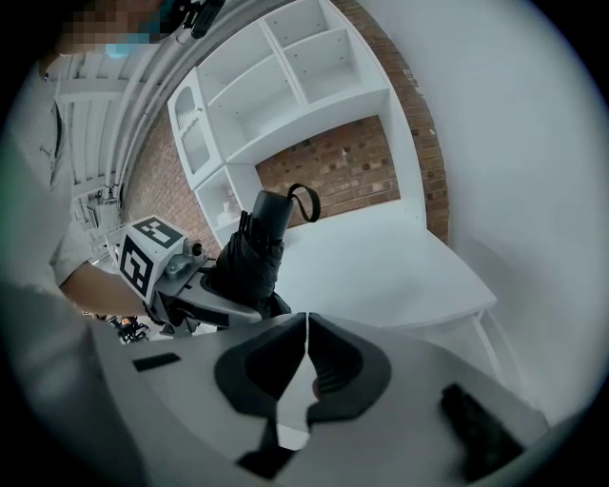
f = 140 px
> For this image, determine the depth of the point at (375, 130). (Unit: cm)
about 60.6 cm
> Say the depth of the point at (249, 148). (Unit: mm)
about 530 mm
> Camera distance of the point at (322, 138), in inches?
about 27.3 in
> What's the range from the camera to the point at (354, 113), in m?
about 0.477 m
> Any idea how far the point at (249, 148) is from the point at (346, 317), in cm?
about 69.3 cm
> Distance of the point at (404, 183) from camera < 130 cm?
yes
